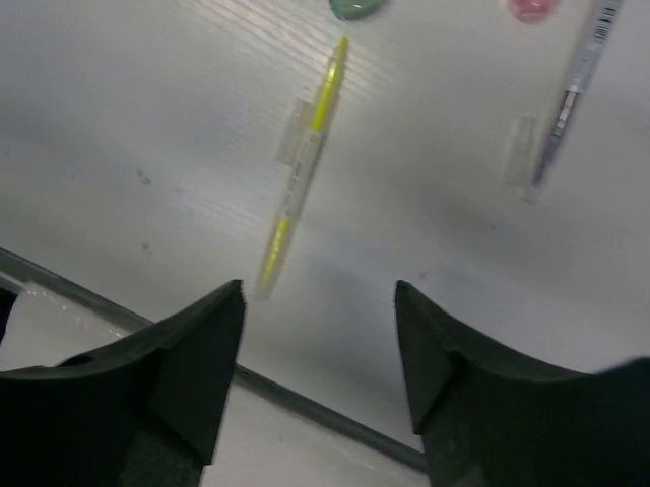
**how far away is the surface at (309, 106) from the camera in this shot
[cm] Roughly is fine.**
20cm.

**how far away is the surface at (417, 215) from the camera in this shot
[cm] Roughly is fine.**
21cm.

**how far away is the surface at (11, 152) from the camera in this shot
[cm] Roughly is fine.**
22cm.

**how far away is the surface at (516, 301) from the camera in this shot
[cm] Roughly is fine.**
22cm.

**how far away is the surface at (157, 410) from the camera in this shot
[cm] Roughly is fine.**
8cm.

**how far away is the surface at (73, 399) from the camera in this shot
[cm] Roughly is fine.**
6cm.

